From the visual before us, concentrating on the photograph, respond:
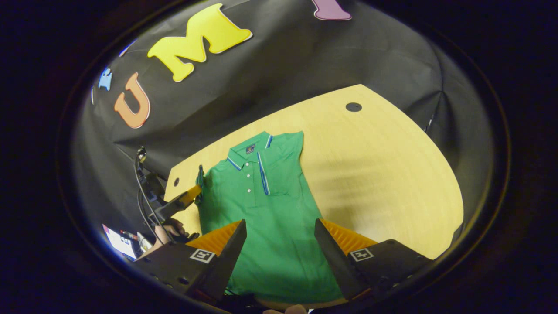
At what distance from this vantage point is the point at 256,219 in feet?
0.99

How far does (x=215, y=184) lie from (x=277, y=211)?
0.828 ft

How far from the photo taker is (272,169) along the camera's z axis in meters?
0.36

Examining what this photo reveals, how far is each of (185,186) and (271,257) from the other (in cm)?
48.5

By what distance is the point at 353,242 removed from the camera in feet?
0.28

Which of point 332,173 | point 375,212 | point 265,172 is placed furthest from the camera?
point 265,172

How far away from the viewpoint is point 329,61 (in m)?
0.35

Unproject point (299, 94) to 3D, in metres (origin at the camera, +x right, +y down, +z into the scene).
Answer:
(0.076, -0.289, 0.480)

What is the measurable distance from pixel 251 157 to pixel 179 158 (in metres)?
0.63

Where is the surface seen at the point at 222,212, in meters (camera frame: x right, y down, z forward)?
(-0.166, 0.167, 0.350)

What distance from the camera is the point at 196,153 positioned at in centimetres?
61.3

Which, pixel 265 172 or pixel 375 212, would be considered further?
pixel 265 172

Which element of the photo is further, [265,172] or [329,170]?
[265,172]

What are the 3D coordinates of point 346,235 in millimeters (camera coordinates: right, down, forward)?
(61, 77, 99)

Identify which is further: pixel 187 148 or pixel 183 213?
pixel 187 148

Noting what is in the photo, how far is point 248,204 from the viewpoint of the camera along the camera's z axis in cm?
33.6

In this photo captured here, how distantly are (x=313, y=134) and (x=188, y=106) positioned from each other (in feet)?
1.66

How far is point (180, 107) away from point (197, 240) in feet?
1.95

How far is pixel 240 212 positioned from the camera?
1.075 feet

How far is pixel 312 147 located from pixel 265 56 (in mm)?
364

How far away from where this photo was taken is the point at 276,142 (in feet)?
1.40

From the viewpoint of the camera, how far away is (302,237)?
0.799 feet

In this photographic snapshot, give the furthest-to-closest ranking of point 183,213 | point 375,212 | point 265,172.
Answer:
point 183,213 → point 265,172 → point 375,212
